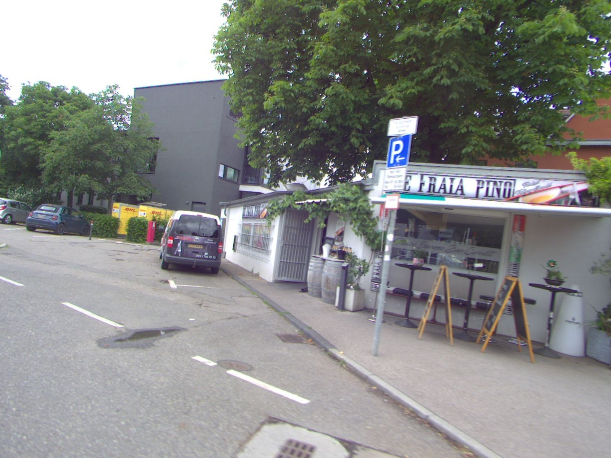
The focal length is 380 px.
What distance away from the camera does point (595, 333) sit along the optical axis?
6.82m

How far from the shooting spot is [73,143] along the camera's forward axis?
21284 millimetres

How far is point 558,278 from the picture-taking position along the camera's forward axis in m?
6.67

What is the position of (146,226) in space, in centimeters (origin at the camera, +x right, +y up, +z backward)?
(-911, 11, -2125)

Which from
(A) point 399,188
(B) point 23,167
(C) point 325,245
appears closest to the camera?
(A) point 399,188

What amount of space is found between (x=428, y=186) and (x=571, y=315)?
345cm

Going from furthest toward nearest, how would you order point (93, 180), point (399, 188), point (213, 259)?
point (93, 180) → point (213, 259) → point (399, 188)

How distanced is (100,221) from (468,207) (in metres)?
21.8

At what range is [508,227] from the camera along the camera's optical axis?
25.7ft

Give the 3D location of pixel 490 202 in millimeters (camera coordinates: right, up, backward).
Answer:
(3434, 467, -7201)

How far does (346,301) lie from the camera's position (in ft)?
26.3

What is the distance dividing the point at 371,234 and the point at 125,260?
8.28 meters

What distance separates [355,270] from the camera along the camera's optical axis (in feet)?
28.8

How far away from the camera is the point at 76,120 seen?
76.9 feet

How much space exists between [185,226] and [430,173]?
288 inches

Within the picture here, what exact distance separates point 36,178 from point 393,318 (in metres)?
32.2

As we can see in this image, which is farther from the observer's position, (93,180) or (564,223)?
(93,180)

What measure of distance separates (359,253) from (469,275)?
2324 millimetres

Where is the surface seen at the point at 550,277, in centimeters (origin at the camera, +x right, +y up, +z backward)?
(420, -80, -663)

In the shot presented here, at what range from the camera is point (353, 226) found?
914 cm

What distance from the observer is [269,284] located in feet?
34.7

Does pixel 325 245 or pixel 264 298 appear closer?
pixel 264 298
